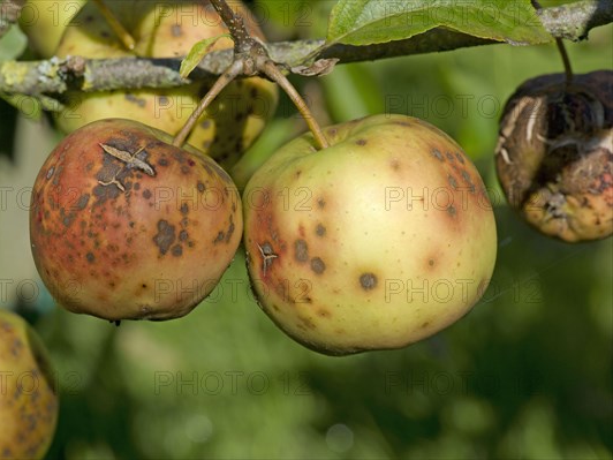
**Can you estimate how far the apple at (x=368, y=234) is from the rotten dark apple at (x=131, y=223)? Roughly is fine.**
About 0.06 metres apart.

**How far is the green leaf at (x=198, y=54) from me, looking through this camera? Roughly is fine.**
Looks like 0.40 metres.

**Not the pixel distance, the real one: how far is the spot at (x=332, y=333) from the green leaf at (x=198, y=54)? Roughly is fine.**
Somewhere around 0.09 metres.

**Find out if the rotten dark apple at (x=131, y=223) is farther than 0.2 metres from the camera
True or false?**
True

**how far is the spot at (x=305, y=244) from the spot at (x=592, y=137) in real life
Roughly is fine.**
That's roughly 0.12 metres.

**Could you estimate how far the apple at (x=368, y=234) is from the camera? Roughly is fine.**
0.40 metres, roughly.

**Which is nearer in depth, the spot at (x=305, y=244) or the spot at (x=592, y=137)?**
The spot at (x=305, y=244) is closer to the camera.

